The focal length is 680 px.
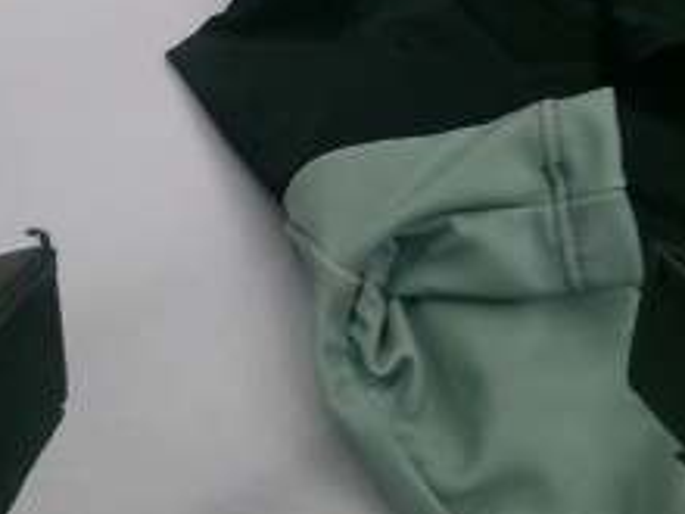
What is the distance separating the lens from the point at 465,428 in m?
0.152

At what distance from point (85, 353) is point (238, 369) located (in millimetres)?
39

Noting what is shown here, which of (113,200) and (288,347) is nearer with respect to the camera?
(288,347)

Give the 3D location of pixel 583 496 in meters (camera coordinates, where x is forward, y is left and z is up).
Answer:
(0.146, -0.049, -0.050)

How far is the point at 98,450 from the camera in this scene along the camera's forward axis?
14.9 cm

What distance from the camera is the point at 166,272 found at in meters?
0.187

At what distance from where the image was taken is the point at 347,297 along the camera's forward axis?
155mm

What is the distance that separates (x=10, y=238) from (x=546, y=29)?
0.702 ft

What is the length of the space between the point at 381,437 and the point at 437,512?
18 mm

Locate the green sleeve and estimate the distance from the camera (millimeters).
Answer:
(487, 285), 154 millimeters

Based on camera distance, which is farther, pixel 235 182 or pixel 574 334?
pixel 235 182

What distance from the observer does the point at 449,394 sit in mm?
157

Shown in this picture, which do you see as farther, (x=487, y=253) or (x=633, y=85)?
(x=633, y=85)

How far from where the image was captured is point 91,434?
0.152 meters

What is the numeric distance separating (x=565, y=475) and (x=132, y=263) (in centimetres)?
12.1

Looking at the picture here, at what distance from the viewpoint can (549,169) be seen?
14.8 cm

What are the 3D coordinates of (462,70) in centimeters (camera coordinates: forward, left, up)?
(22.1, -3.8, 6.0)

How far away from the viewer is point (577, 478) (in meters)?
0.147
